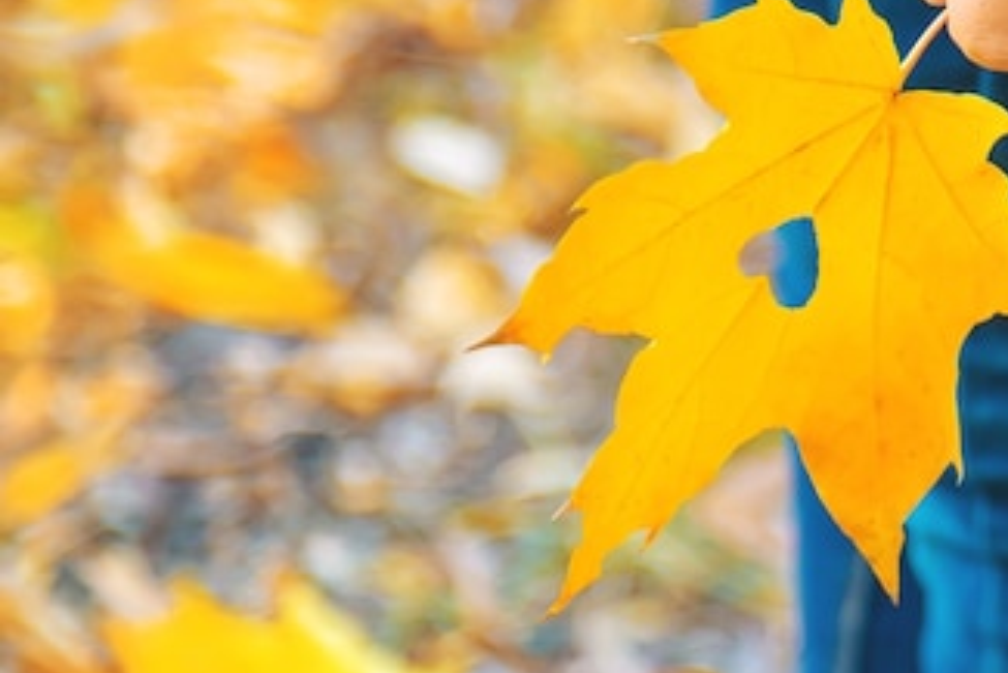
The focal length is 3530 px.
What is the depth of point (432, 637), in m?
1.401
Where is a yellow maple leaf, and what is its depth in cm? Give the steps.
Pixel: (857, 308)
Opposite edges: (572, 593), (900, 60)
Size in the image = √((900 - 572)² + (593 - 60)²) = 626 px
Real size ≈ 11.9 cm
Distance = focal length · real size / size in the image = 3530 · 11.9 / 626 = 67.1 cm
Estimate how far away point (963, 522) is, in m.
0.816
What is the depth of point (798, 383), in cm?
68.5
